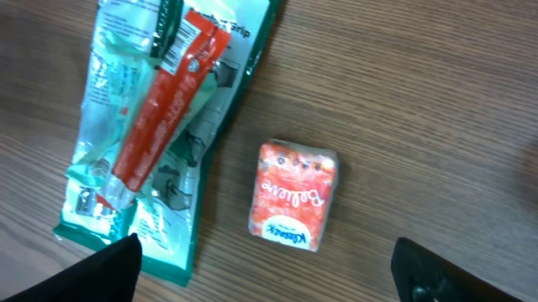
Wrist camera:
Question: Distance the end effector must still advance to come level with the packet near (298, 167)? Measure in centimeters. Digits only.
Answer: 9.2

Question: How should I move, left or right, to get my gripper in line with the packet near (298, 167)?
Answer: right

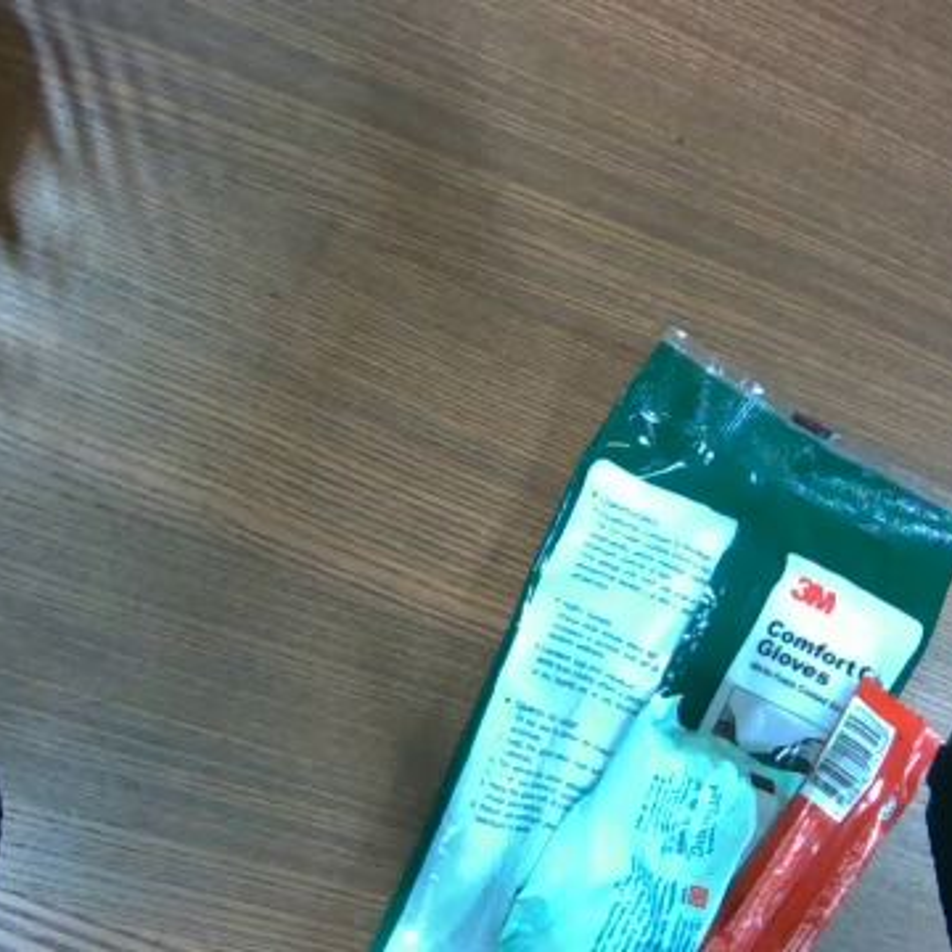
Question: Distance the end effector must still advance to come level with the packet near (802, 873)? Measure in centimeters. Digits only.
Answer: 9.4

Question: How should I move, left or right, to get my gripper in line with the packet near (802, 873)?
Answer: right

